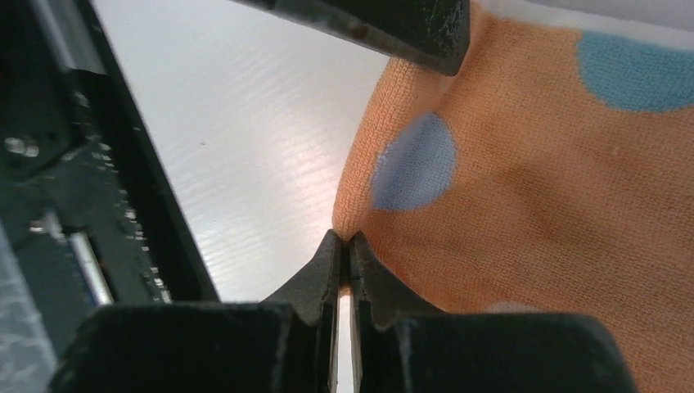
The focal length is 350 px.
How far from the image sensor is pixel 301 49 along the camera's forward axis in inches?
6.44

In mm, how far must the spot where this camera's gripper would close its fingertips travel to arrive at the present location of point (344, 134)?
47

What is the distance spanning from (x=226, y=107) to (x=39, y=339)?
9.09 inches

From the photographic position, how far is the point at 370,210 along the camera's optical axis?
0.145 metres

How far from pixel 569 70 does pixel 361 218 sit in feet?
0.301

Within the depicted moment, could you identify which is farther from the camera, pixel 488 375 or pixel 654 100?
pixel 654 100

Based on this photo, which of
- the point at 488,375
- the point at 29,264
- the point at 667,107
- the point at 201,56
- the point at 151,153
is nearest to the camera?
the point at 488,375

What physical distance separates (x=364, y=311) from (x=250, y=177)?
0.130m

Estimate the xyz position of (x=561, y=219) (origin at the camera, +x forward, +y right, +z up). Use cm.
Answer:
(12.7, 7.6, -0.8)

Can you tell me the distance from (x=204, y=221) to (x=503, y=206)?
0.505 feet

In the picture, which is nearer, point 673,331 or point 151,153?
point 673,331

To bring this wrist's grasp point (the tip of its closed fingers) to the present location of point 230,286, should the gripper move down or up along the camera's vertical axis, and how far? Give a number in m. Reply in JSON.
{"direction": "down", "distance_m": 0.034}

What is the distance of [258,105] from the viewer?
0.175 meters

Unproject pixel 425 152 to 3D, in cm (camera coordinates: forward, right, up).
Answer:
(14.2, 3.1, 1.8)

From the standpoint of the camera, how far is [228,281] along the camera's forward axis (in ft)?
0.645

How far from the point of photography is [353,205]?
0.139 metres

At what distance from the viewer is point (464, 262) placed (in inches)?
5.53

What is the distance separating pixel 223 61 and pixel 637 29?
0.174 meters

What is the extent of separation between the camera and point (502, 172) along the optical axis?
0.437 feet

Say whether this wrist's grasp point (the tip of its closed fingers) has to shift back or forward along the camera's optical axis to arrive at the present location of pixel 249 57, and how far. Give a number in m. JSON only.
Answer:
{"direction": "forward", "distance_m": 0.024}

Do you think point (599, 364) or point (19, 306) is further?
point (19, 306)

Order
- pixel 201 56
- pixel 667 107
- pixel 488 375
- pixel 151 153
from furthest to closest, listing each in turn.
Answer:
pixel 151 153
pixel 201 56
pixel 667 107
pixel 488 375

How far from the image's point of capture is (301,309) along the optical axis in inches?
2.84

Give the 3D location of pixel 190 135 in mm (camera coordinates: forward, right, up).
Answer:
(192, -87, 33)

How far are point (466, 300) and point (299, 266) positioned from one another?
0.271 ft

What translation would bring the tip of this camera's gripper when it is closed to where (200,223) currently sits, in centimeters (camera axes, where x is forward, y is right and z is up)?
(4.9, -8.2, 0.2)

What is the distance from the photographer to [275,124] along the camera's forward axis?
17.4 centimetres
